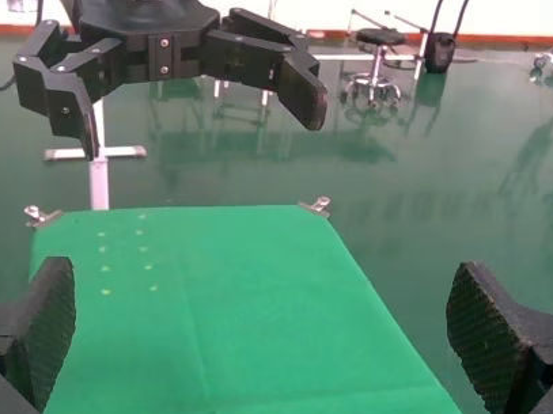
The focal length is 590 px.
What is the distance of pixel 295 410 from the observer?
2.520ft

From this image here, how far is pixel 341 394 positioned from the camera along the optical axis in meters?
0.801

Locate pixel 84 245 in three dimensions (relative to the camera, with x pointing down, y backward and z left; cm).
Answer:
(7.0, -105.8, 35.2)

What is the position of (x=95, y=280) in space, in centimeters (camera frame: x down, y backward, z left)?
(12.3, -96.9, 30.5)

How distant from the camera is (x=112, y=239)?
108.4cm

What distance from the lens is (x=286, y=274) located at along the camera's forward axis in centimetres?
102.6

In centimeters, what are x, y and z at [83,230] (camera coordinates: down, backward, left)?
(4.4, -110.0, 36.8)

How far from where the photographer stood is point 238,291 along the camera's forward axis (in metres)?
0.975

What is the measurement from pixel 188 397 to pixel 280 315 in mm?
218

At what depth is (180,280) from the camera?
0.987m

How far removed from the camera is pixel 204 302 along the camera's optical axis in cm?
94.4

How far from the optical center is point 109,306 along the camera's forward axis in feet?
3.009

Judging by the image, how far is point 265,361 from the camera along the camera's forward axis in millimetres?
839
